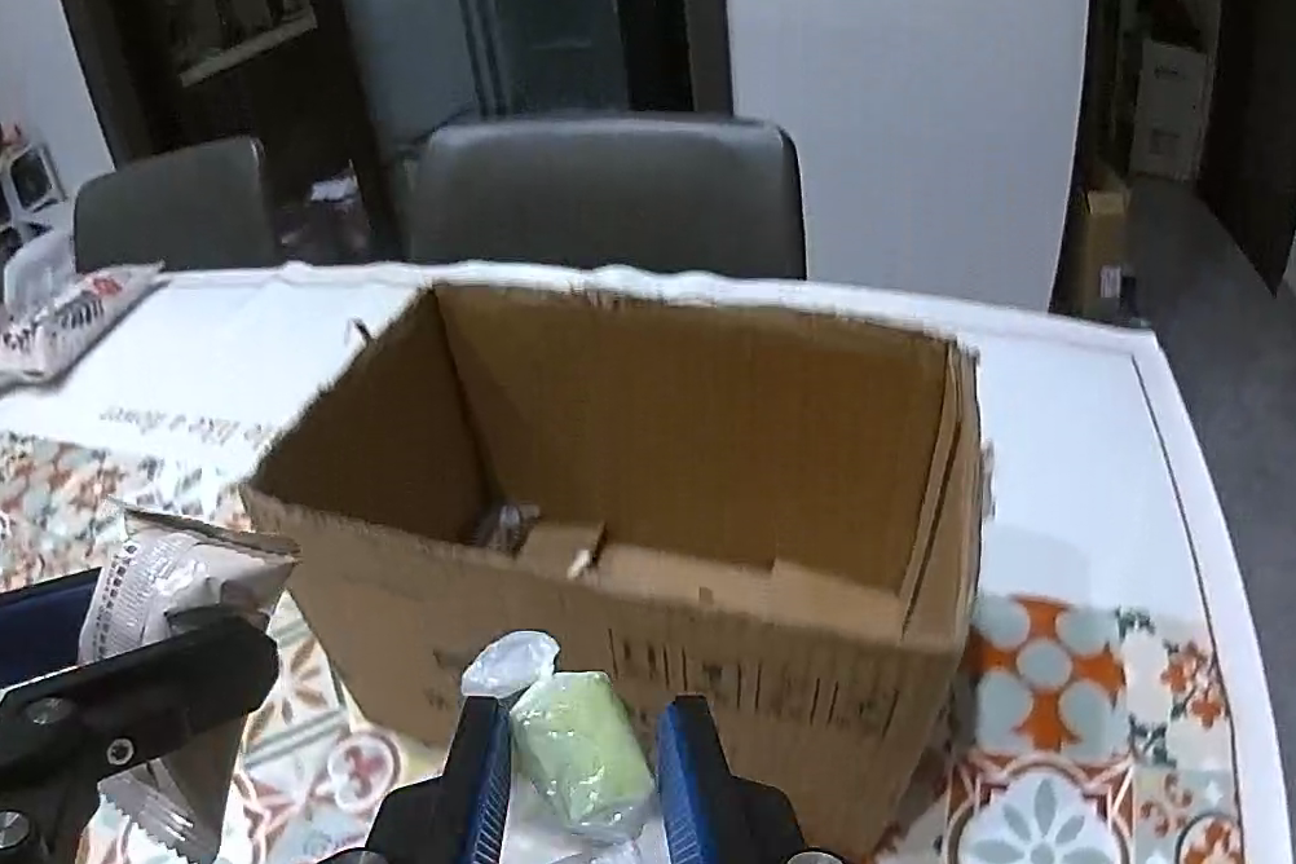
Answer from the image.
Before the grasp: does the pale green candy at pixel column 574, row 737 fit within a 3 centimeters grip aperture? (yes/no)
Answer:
Yes.
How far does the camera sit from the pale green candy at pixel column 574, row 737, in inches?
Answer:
4.5
